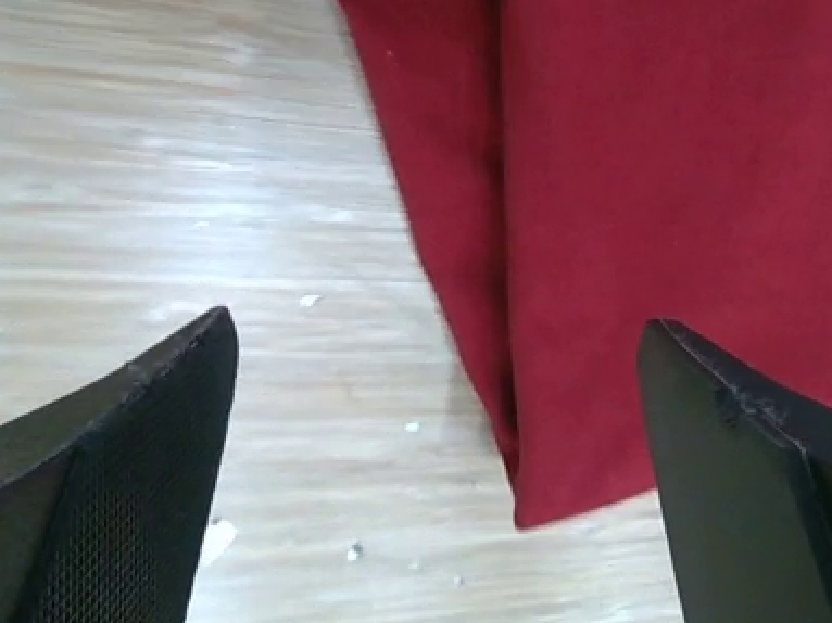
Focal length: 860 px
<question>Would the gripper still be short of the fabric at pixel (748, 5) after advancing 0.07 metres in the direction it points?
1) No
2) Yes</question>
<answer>2) Yes</answer>
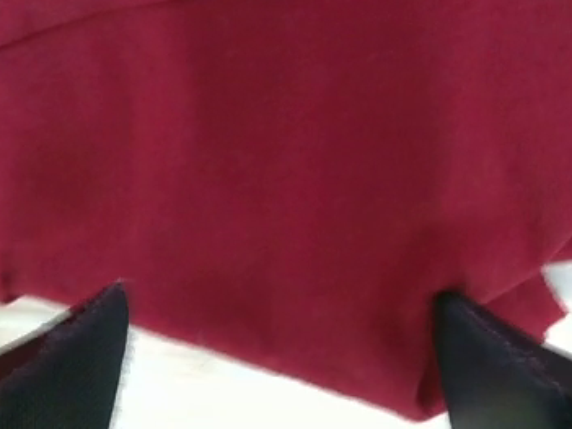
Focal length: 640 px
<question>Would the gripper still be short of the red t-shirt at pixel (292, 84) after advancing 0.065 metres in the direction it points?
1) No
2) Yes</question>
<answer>1) No</answer>
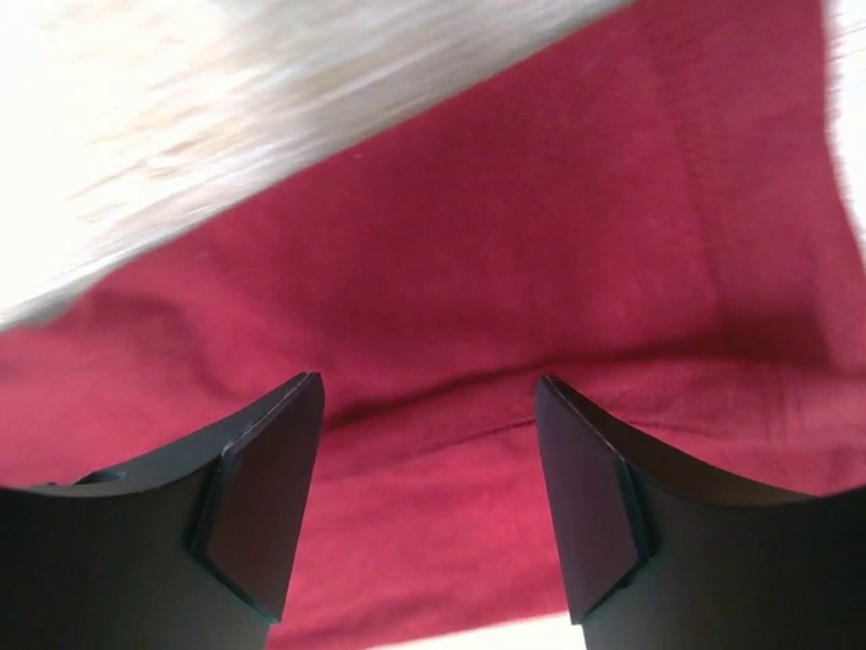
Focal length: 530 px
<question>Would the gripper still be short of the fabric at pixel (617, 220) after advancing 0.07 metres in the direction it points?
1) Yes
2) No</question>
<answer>2) No</answer>
